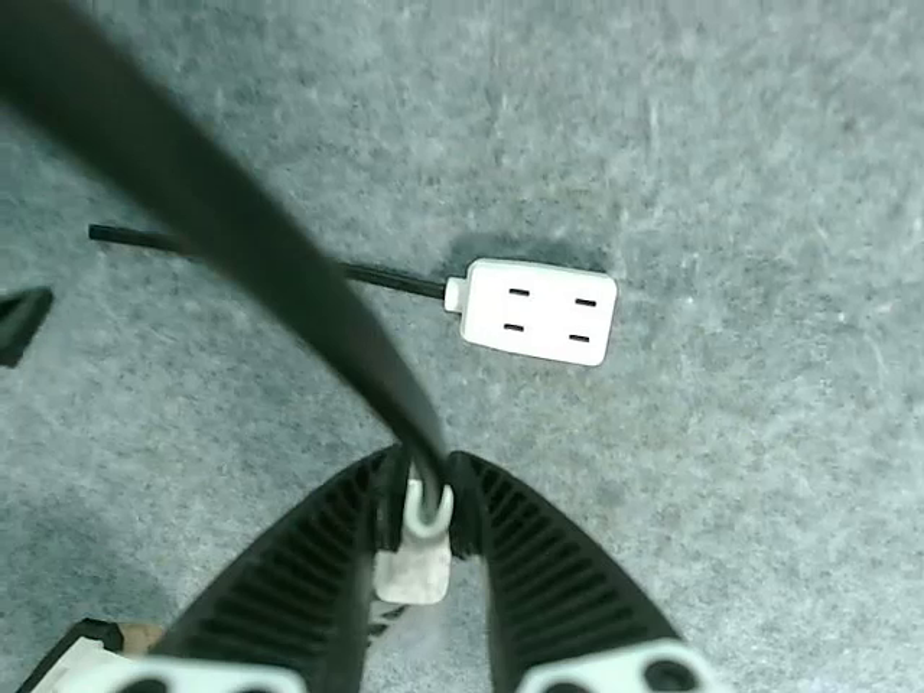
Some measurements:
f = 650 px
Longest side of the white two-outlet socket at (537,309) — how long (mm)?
Approx. 57 mm.
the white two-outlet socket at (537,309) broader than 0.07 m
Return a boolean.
False
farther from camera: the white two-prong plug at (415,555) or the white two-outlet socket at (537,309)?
The white two-outlet socket.
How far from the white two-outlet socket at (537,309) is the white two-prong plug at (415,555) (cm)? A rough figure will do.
Approx. 11 cm.
